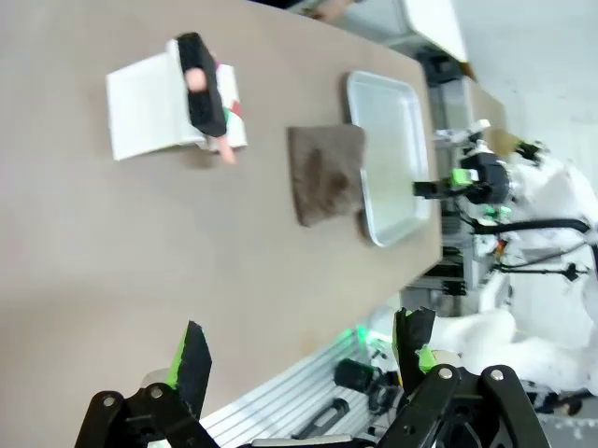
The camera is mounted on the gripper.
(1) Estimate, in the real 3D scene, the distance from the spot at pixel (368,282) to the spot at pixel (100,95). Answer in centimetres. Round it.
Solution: 58 centimeters
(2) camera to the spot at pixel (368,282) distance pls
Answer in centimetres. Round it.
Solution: 69 centimeters
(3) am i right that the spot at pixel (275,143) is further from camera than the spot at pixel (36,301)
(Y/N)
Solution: Y
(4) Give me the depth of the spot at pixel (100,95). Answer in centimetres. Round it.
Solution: 30 centimeters
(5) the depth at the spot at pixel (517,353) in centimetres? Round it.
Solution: 68 centimeters
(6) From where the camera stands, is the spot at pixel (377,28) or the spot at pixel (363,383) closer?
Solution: the spot at pixel (363,383)
